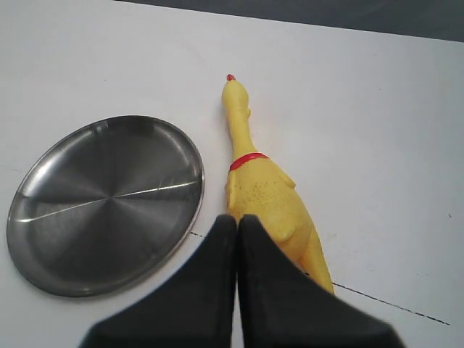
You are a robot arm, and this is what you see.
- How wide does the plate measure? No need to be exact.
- ~0.26 meters
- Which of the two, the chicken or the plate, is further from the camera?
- The plate
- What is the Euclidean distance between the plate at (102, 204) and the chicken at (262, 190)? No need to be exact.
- ~0.23 meters
